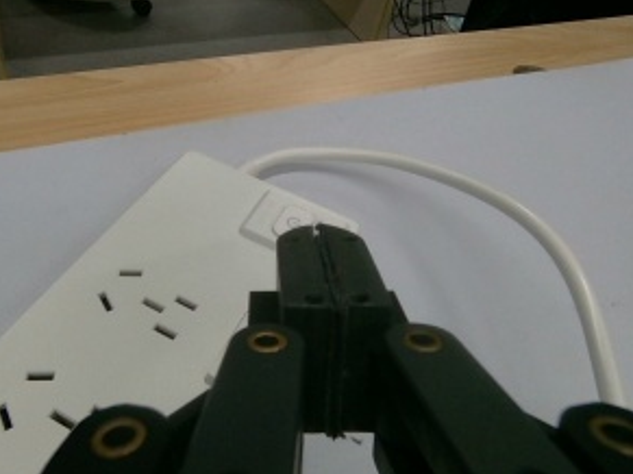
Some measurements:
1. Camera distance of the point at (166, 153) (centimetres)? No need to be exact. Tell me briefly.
I'd say 24 cm.
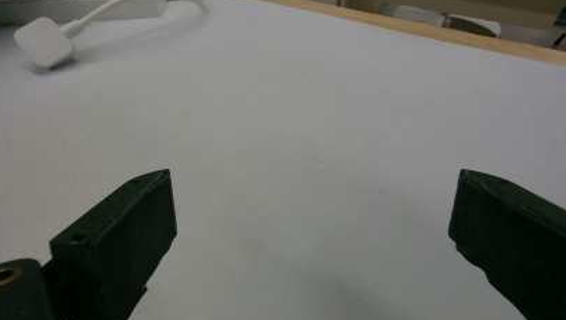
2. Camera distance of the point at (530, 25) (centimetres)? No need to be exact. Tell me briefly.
I'd say 108 cm.
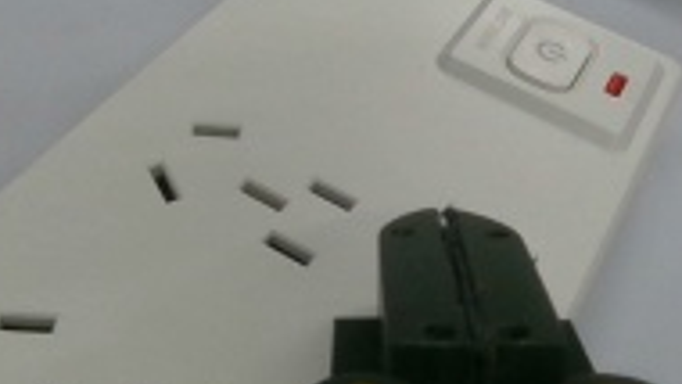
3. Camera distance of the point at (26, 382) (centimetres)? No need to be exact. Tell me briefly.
I'd say 10 cm.
